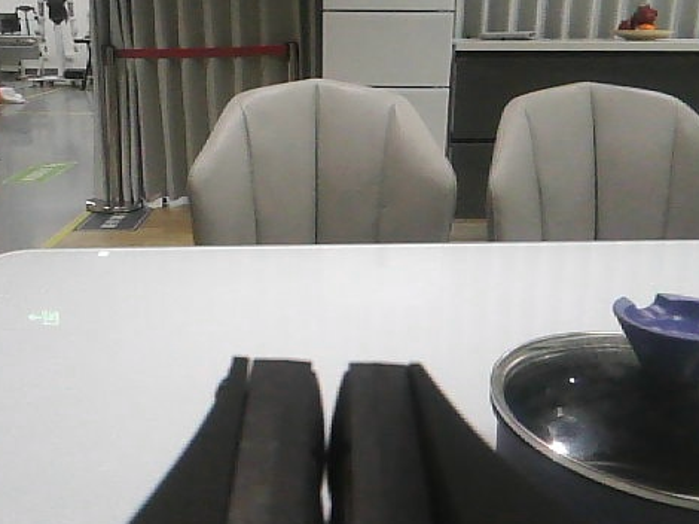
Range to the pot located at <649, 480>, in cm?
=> approximately 31.1 cm
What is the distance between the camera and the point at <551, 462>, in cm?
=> approximately 33.2 cm
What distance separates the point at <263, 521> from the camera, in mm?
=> approximately 77 mm
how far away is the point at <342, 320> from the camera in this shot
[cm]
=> approximately 69.1 cm
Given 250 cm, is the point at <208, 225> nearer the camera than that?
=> yep
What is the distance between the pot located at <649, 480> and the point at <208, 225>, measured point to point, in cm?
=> approximately 103.2 cm
